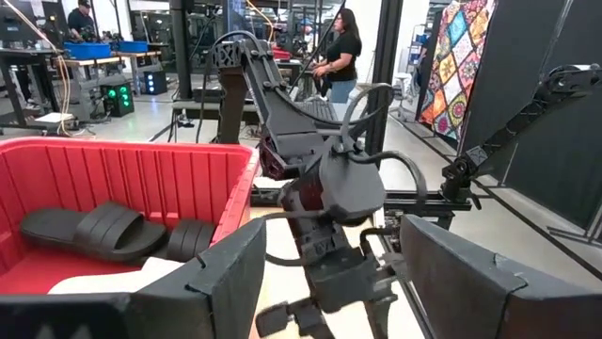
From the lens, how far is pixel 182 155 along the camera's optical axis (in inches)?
21.15

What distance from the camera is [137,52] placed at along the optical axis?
500.7 centimetres

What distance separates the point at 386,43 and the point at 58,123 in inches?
160.78

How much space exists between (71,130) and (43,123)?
0.261m

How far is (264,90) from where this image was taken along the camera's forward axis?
0.385 meters

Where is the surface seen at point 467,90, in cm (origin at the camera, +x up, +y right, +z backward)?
(88.8, 179.0, -328.9)

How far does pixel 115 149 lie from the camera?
0.531 m

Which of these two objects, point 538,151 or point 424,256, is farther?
point 538,151

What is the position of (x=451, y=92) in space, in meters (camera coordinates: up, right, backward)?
(0.939, 1.738, -3.565)

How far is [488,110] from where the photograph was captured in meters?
3.019

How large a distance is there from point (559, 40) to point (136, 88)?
5.787 meters

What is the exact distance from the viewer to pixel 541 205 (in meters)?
2.601

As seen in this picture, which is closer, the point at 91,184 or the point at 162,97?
the point at 91,184

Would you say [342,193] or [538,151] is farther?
[538,151]

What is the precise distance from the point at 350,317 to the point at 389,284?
20.0cm

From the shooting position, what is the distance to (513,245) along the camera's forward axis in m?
2.142

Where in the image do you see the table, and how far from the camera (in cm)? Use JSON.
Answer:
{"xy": [291, 63], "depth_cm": 340.3}

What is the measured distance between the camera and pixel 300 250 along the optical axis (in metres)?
0.301
